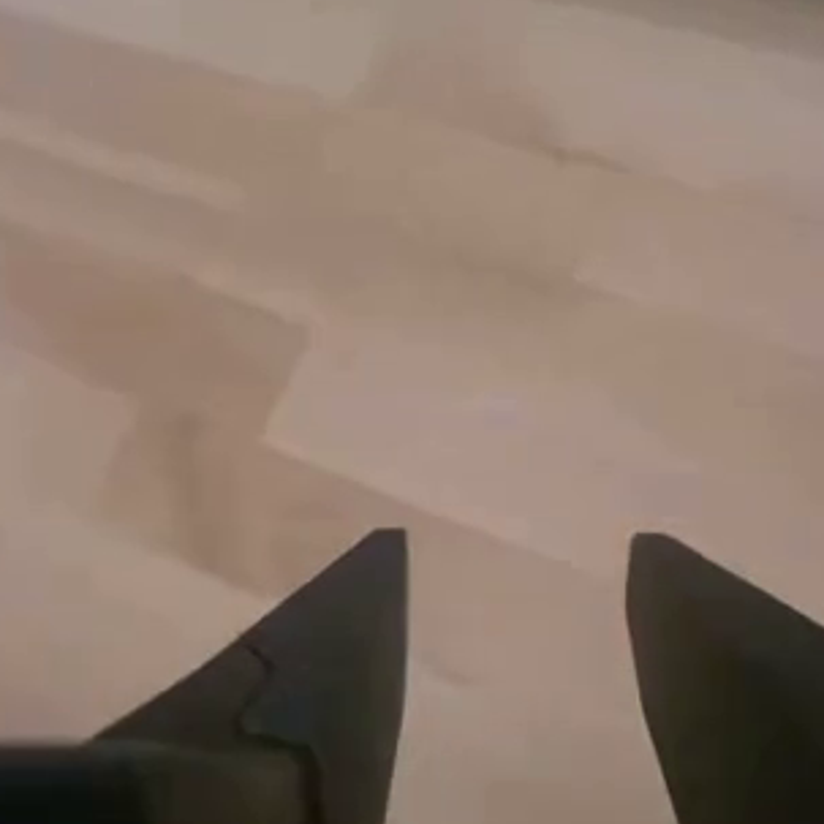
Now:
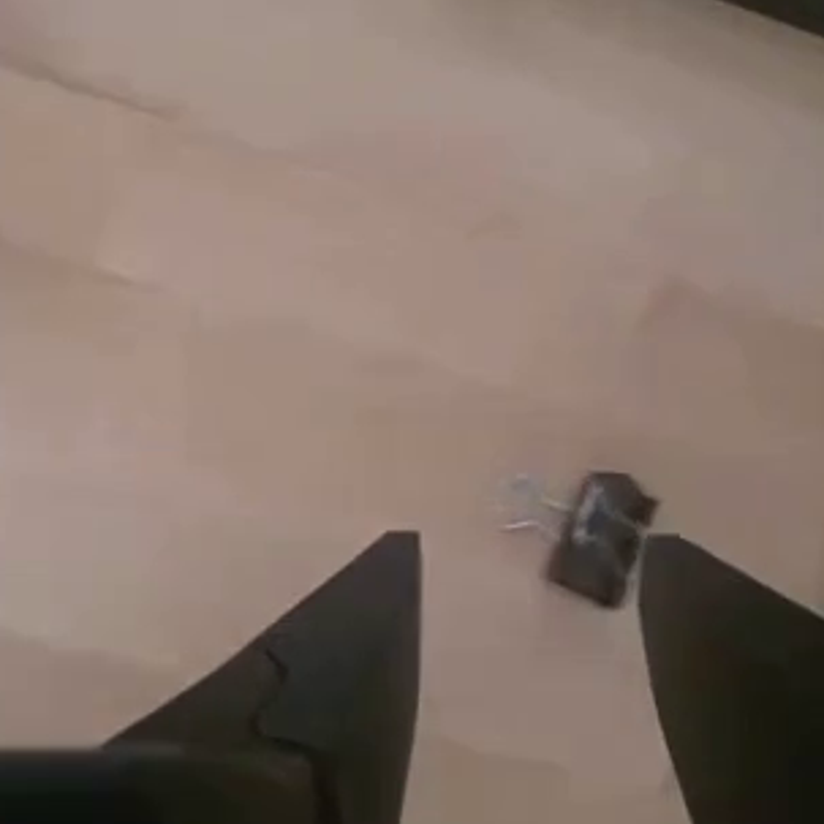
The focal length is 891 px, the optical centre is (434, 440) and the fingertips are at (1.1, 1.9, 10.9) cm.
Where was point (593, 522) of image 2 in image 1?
out of view
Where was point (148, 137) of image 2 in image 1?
[629, 191]
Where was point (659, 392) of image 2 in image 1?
out of view
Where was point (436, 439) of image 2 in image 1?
out of view
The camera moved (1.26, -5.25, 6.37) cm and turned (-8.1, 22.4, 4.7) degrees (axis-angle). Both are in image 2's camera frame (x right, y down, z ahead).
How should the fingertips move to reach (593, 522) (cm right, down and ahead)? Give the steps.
In image 1: out of view, so can't triangulate
Estimated depth ≈ 24.0 cm
Right of the camera = (x − centre x) × depth ÷ focal length = (593 − 434) × 24.0 ÷ 891 = 4.3 cm
Down from the camera = (y − centre y) × depth ÷ focal length = (522 − 440) × 24.0 ÷ 891 = 2.2 cm
From the fingertips = (right, down, depth) − fingertips = (4.3, 2.2, 24.0) − (1.1, 1.9, 10.9) = (3.2, 0.3, 13.1) cm
Would the fingertips close on that exact spot? no
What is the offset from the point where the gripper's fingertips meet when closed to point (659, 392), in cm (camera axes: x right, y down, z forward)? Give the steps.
In image 1: out of view, so can't triangulate
Estimated depth ≈ 25.4 cm
Right of the camera = (x − centre x) × depth ÷ focal length = (659 − 434) × 25.4 ÷ 891 = 6.4 cm
Down from the camera = (y − centre y) × depth ÷ focal length = (392 − 440) × 25.4 ÷ 891 = -1.4 cm
From the fingertips = (right, down, depth) − fingertips = (6.4, -1.4, 25.4) − (1.1, 1.9, 10.9) = (5.3, -3.3, 14.5) cm
Would the fingertips close on that exact spot? no
